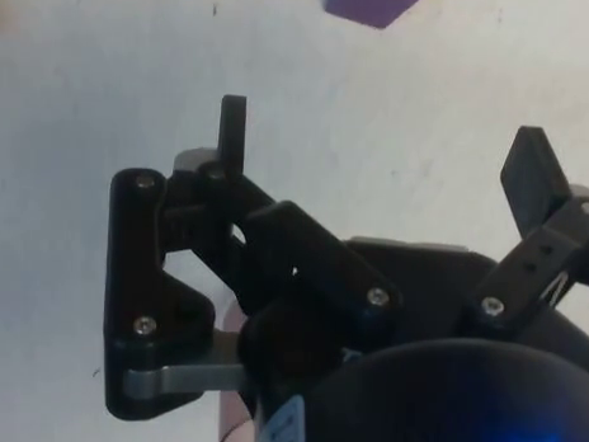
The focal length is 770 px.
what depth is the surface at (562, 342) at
140 mm.
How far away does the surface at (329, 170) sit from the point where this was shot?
395 mm.
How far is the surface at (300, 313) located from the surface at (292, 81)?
231 mm.
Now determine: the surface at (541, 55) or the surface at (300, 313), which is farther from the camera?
The surface at (541, 55).
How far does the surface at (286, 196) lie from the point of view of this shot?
402 mm.
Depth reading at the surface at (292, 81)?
362 mm.
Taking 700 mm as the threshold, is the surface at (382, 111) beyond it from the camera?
No.
